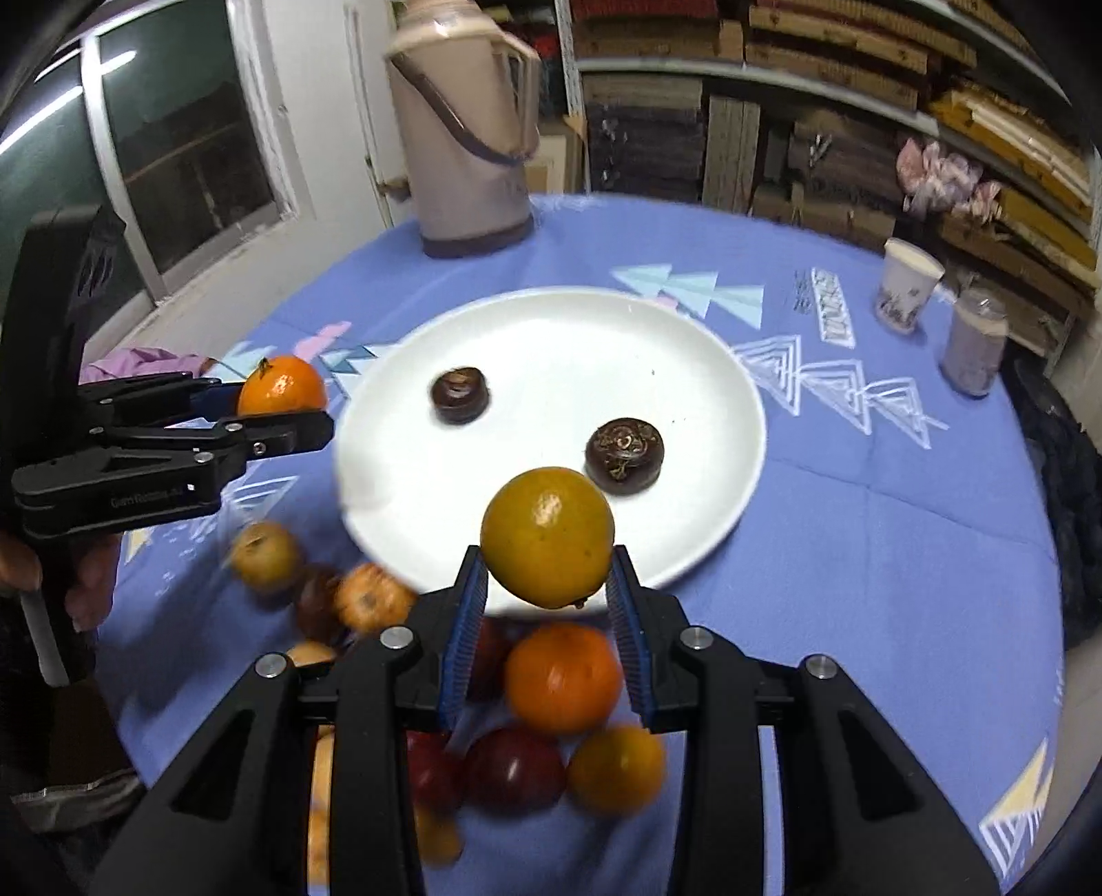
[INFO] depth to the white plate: 31 cm
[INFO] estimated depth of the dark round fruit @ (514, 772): 12 cm
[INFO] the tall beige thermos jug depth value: 42 cm
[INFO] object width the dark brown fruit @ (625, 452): 4 cm
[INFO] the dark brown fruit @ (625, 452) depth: 22 cm
